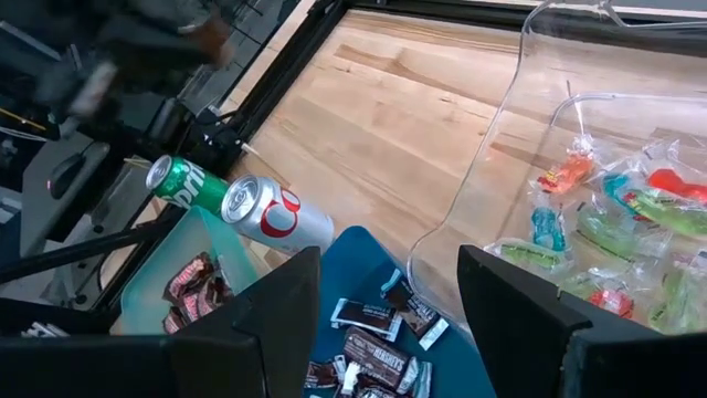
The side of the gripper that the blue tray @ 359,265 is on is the left.
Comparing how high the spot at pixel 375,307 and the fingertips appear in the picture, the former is lower.
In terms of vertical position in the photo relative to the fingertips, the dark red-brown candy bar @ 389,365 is further down.
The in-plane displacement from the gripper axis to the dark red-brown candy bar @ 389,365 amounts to 1.4 centimeters to the right and 18.8 centimeters down.
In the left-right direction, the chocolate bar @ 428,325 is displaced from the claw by 4.9 centimeters to the right.
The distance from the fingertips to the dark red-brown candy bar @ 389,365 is 23.7 centimeters.
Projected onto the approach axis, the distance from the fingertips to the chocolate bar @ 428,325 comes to 16.1 centimeters.
